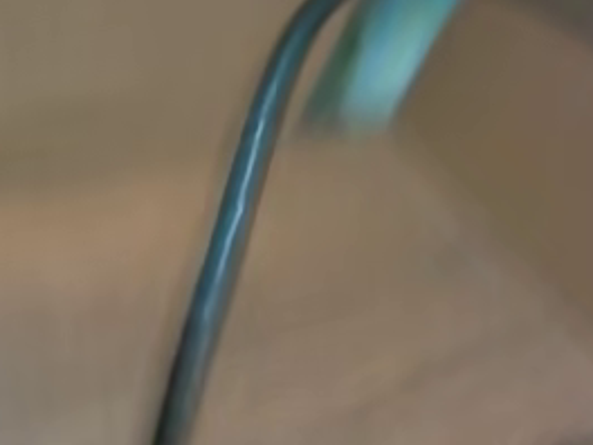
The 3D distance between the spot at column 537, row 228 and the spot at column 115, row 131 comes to 9 inches.
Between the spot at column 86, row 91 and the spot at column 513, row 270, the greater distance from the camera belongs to the spot at column 513, row 270.
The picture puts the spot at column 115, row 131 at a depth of 15 inches.
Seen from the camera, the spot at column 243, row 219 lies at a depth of 15 inches.
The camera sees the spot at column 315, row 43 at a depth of 17 inches.
